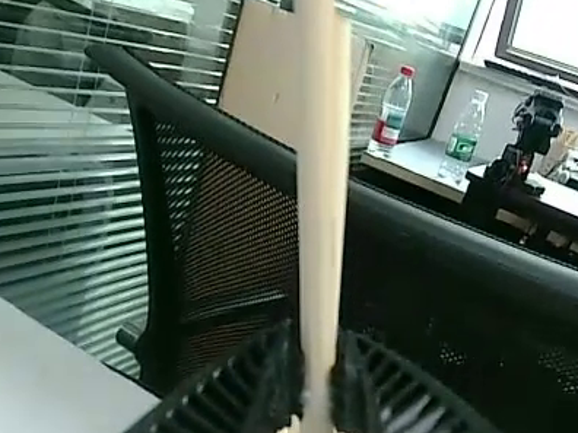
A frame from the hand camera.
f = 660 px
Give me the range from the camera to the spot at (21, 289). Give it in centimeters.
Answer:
About 92.8cm.
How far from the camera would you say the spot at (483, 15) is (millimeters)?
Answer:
About 1825mm.
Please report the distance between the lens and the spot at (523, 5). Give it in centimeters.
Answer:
About 179.0cm.
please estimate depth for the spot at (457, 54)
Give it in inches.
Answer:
About 72.0in.
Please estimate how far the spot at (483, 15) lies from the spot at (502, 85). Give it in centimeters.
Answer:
About 19.9cm.
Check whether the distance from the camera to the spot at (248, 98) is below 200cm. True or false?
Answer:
True.
